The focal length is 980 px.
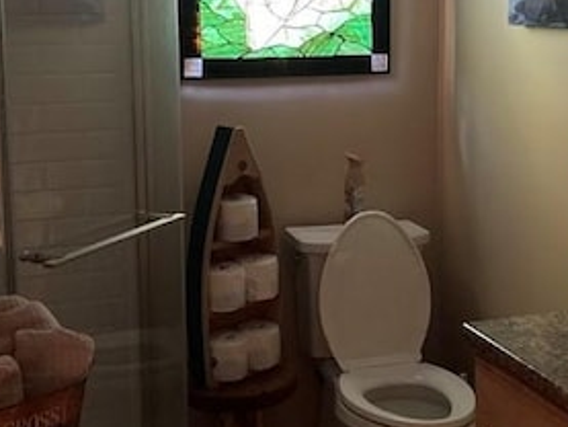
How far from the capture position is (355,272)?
2.98 metres

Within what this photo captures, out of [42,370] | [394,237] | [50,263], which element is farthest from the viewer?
[394,237]

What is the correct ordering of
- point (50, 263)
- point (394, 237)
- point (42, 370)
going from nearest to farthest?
point (42, 370) → point (50, 263) → point (394, 237)

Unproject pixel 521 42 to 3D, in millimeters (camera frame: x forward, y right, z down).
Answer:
(2792, 689, -495)

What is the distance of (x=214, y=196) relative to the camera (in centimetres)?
287

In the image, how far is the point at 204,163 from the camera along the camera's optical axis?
3.09 metres

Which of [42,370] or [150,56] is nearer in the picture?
[42,370]

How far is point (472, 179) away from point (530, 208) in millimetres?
343

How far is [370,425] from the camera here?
8.79 ft

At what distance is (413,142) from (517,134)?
53 cm

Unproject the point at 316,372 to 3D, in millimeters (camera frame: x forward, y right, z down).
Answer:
(3258, 109, 513)

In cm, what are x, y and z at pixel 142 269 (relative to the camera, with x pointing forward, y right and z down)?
(276, -39, 15)

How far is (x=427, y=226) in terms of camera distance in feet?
11.1

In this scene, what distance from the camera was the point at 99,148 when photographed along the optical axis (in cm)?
261

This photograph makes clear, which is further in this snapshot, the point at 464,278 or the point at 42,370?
the point at 464,278

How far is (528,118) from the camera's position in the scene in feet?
9.19

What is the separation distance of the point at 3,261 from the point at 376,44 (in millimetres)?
1429

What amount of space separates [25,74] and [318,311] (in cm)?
112

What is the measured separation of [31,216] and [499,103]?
140 centimetres

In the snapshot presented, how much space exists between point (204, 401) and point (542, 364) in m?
1.34

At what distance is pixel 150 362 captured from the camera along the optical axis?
2.80m

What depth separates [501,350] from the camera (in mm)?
1884
